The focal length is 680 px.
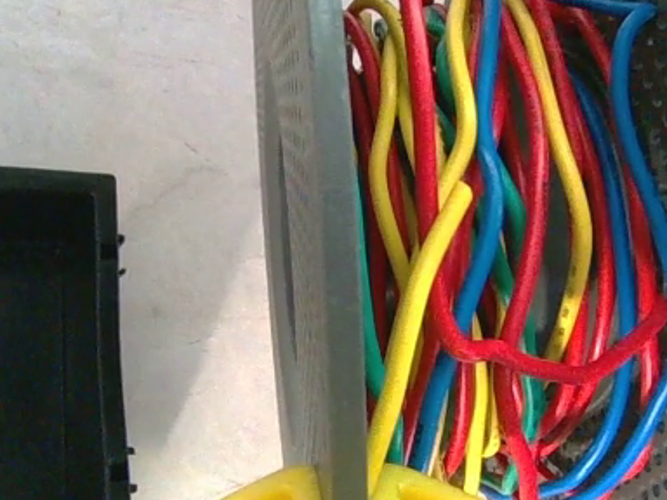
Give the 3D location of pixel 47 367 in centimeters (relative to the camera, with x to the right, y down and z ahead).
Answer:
(-13.8, 5.7, 33.2)

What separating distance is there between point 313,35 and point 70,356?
293mm

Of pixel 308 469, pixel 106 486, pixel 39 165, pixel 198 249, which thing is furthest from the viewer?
pixel 198 249

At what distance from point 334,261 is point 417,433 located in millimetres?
53

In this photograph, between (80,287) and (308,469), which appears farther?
(80,287)

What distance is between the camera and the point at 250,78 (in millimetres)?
440

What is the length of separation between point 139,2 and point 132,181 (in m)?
0.12

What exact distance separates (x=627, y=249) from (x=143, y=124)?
32.5 cm

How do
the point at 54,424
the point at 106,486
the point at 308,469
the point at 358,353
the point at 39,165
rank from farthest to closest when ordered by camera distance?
the point at 39,165
the point at 54,424
the point at 106,486
the point at 308,469
the point at 358,353

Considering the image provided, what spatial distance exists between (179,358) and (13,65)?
0.595 feet

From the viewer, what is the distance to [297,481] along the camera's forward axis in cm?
8.3

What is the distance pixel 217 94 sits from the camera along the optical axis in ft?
1.39

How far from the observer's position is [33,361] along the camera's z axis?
12.97 inches

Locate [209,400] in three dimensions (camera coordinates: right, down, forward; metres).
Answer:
(-0.067, 0.081, 0.371)

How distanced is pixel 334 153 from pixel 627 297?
0.08m

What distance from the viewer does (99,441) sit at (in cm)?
26.9

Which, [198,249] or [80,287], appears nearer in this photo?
[80,287]

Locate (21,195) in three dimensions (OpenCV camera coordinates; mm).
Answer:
(-128, -23, 282)

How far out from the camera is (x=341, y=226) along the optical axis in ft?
0.20

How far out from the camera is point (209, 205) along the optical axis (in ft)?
1.32

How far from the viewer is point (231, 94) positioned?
0.43 m

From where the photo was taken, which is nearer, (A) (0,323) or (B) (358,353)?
(B) (358,353)

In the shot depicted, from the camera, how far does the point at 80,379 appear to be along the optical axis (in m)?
0.30
